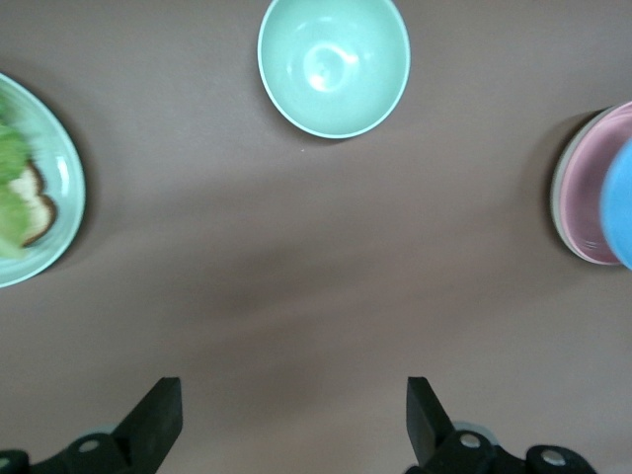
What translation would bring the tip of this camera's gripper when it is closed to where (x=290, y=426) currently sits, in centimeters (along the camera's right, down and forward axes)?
(-2.5, 16.6, 30.5)

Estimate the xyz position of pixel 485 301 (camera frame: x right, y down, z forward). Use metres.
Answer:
(0.210, 0.076, 0.482)

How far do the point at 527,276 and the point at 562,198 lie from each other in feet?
0.345

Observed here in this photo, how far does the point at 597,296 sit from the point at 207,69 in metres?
0.562

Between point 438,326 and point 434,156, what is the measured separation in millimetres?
209

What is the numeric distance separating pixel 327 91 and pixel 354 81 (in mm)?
27

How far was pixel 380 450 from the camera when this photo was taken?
1.665 feet

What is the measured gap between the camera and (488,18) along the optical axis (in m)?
0.396

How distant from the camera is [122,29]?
0.336 metres

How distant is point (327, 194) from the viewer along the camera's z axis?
16.10 inches

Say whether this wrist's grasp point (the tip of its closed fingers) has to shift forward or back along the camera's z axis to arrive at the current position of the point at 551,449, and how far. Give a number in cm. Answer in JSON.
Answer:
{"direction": "back", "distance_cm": 6.7}

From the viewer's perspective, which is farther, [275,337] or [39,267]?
[275,337]

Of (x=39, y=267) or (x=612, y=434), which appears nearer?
(x=39, y=267)

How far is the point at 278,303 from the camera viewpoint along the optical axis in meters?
0.428

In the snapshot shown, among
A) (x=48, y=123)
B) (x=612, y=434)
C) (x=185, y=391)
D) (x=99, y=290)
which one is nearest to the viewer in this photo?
(x=48, y=123)

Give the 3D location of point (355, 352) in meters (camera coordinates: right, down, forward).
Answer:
(0.043, 0.134, 0.462)

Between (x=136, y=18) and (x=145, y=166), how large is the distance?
129 millimetres

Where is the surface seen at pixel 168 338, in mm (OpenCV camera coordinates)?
(-163, 105, 413)

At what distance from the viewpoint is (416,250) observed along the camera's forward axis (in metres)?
0.445

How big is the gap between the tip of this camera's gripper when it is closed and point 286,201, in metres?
0.261

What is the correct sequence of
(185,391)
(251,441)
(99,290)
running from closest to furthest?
(99,290), (185,391), (251,441)

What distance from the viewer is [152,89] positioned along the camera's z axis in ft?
1.155

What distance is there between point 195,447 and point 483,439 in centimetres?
44.1

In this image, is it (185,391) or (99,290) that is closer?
(99,290)

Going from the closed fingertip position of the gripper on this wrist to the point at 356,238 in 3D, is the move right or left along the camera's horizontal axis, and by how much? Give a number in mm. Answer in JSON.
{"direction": "right", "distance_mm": 53}

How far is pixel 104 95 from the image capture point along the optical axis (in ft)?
1.134

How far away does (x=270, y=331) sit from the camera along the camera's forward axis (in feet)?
1.422
